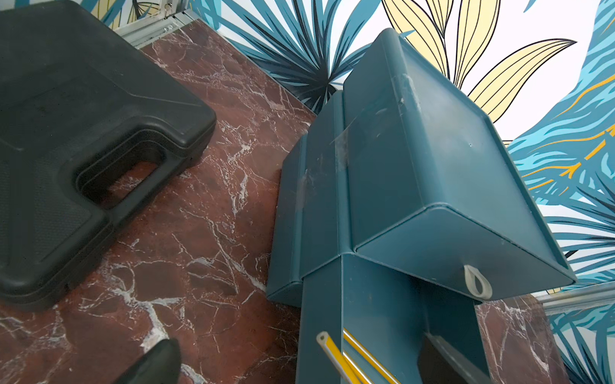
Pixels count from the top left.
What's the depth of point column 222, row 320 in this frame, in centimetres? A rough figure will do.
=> 26
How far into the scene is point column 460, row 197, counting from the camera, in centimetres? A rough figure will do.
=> 16
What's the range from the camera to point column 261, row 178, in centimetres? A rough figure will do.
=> 38
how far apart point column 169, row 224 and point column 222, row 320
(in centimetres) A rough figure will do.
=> 11
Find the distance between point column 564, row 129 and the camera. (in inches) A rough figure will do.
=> 19
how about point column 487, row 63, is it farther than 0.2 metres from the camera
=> Yep
